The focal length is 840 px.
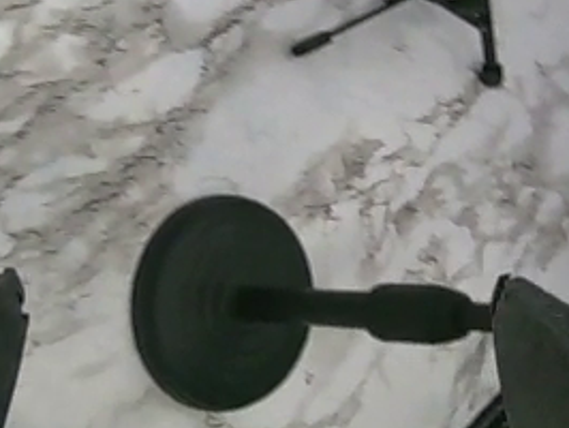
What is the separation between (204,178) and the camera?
433 millimetres

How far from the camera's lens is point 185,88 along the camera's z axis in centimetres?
42.6

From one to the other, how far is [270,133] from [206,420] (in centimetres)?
15.7

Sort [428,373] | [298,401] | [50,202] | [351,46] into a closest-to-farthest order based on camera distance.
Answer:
[50,202]
[298,401]
[351,46]
[428,373]

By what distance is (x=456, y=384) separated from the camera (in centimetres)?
57.2

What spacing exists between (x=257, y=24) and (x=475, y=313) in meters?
0.22

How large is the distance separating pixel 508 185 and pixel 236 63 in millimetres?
267

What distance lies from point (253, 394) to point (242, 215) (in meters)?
0.09

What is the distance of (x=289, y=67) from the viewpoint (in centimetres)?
47.6

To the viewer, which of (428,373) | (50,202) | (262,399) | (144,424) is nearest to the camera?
(50,202)

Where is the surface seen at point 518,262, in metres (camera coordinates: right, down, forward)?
(0.177, 0.036, 0.631)

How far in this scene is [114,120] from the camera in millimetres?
398

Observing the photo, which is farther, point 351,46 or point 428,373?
point 428,373

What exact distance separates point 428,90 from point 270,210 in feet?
0.58

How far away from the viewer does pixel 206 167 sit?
1.424 ft

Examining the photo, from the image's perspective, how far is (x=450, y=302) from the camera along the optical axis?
0.32 m

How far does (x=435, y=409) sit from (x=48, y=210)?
304 mm

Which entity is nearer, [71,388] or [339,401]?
[71,388]

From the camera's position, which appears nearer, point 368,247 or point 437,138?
point 368,247

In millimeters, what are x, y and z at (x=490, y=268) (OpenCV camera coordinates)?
(149, 39, 606)

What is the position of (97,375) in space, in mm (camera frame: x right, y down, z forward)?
(-86, 74, 387)

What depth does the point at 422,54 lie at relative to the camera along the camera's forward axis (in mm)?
562

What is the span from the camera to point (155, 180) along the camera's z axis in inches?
16.22
